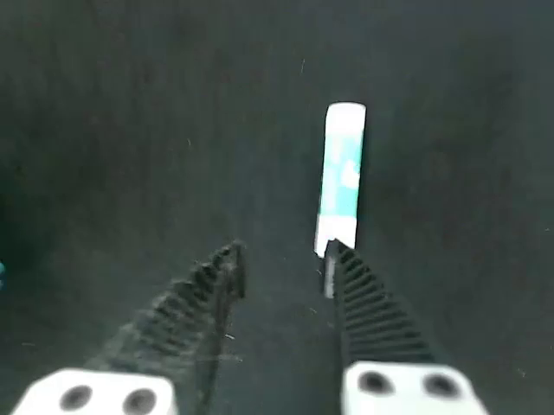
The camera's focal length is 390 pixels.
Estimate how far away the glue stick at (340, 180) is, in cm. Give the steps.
True size: about 1.9 cm
Endpoints: (322, 178), (359, 182)
Apparent size = sqrt((359 - 322)^2 + (182 - 178)^2) = 37 px
Distance = focal length * true size / apparent size = 390 * 1.9 / 37 = 20.0 cm
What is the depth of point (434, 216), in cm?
22.5
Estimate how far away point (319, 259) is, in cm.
21.9
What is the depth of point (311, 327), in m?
0.220
